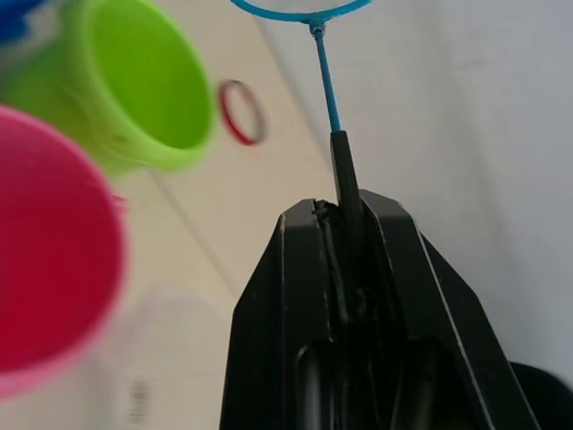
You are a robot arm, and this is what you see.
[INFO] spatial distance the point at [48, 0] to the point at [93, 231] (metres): 0.131
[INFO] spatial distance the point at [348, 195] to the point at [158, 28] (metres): 0.261
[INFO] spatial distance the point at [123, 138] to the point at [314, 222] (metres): 0.198
